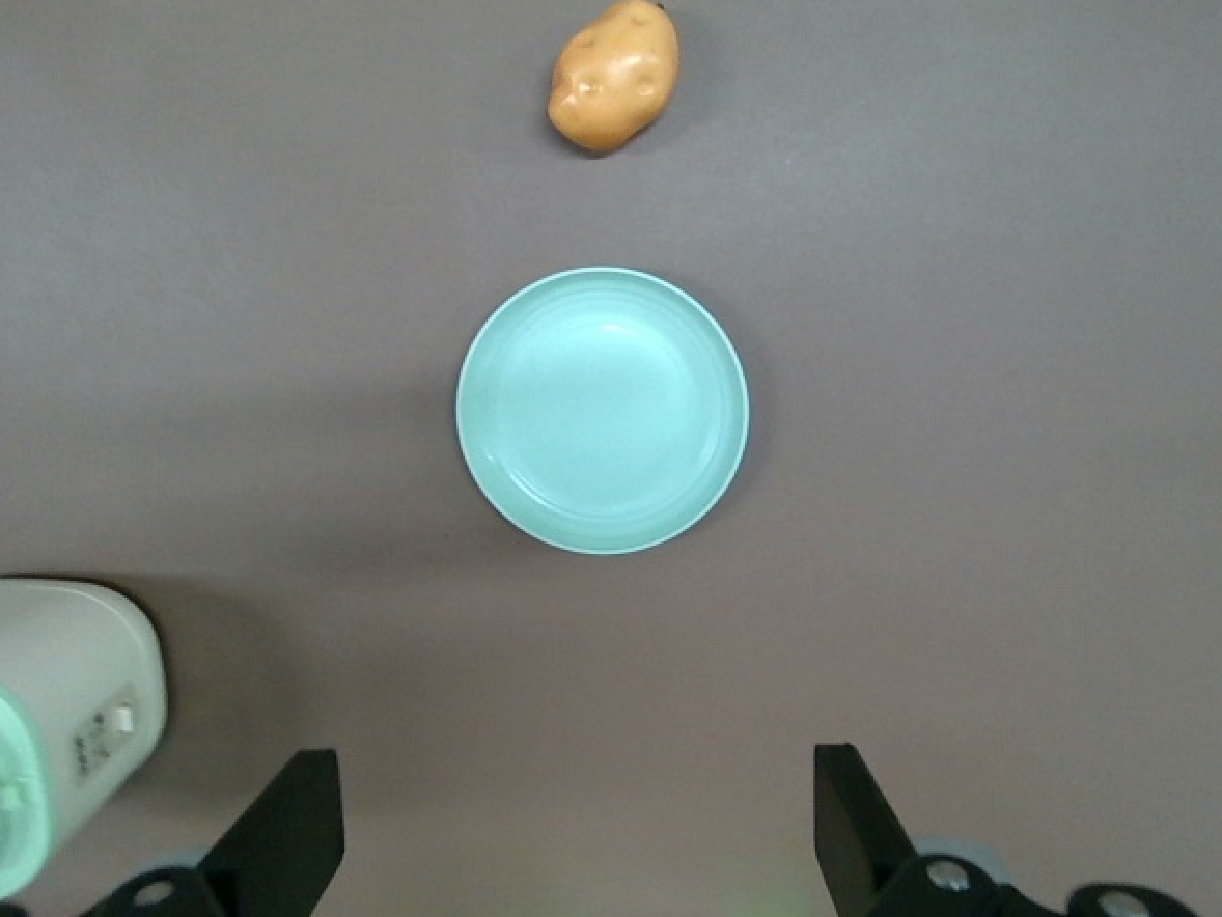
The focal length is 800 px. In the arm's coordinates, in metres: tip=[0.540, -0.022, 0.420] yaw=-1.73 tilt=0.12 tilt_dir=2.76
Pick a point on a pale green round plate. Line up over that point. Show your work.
Pale green round plate: pixel (600, 395)
Spot straight below the gripper: (638, 397)
Error right in the image ≈ -0.027 m
Error up in the image ≈ 0.003 m
Image right, in the arm's axes = (cos(yaw), sin(yaw)) = (cos(-1.73), sin(-1.73)) = (-0.159, -0.987)
Image up, in the arm's axes = (-sin(yaw), cos(yaw)) = (0.987, -0.159)
Move = error right · image right + error up · image up = -0.027 · (-0.159, -0.987) + 0.003 · (0.987, -0.159) = (0.007, 0.026) m
New position = tip + move = (0.540, -0.022) + (0.007, 0.026) = (0.547, 0.004) m
Distance to move = √(0.007² + 0.026²) = 0.027 m
Lined up before moving (within 0.02 m)? 0.027 ≥ 0.02, so no
